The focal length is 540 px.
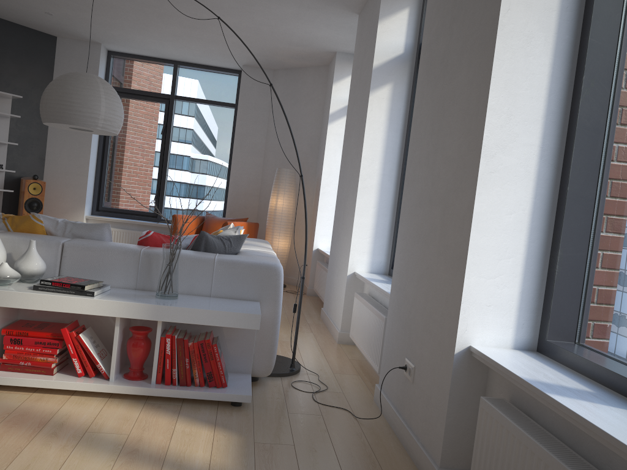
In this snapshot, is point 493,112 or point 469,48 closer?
point 493,112

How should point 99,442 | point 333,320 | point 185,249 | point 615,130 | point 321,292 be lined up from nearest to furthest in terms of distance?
point 615,130
point 99,442
point 185,249
point 333,320
point 321,292

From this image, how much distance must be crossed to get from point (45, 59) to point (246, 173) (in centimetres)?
310

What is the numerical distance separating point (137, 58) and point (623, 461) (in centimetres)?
799

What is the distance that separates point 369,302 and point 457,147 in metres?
1.74

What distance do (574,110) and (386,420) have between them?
5.79 feet

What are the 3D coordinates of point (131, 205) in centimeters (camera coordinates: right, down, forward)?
(-273, -45, 815)

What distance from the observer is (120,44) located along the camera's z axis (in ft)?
24.5

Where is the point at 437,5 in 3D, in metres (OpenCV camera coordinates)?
(0.65, -1.21, 2.86)

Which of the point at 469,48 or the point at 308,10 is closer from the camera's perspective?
the point at 469,48

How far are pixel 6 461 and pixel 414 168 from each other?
226 cm

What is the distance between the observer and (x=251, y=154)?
25.8ft

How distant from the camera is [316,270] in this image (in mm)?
6443

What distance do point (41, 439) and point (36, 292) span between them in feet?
2.46

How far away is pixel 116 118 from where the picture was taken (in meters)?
4.13

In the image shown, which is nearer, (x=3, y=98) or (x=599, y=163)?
(x=599, y=163)

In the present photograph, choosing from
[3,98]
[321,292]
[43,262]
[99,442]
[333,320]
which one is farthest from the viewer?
[3,98]

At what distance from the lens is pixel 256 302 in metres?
3.07

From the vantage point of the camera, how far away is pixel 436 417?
2246mm

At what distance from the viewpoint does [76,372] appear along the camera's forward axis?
2.73 m

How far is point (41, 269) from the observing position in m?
2.85

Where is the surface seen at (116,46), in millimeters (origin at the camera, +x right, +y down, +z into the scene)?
(-2754, -2634, 7598)

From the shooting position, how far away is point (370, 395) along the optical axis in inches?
128
